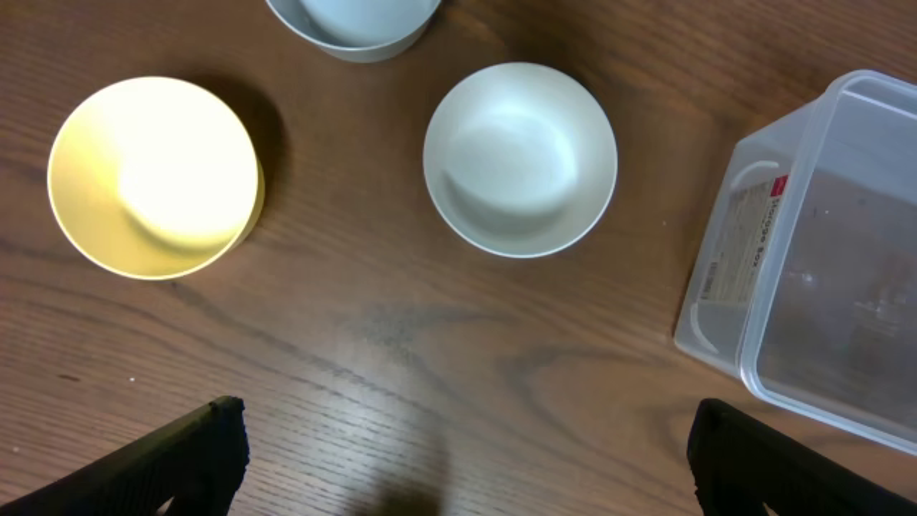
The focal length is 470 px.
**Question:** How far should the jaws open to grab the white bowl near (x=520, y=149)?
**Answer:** about 12.0 centimeters

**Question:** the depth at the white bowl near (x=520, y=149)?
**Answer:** about 32.7 centimeters

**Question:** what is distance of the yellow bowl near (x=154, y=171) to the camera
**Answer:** about 31.1 centimeters

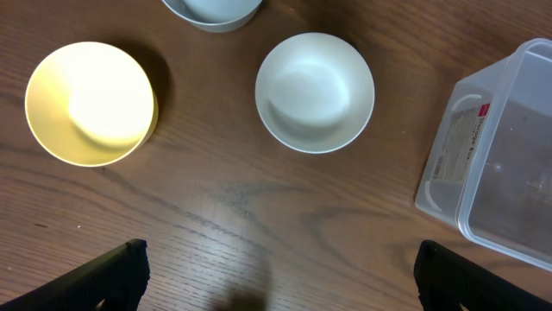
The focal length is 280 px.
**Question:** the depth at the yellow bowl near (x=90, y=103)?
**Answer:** about 30.6 centimeters

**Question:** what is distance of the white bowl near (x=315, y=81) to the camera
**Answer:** about 32.1 centimeters

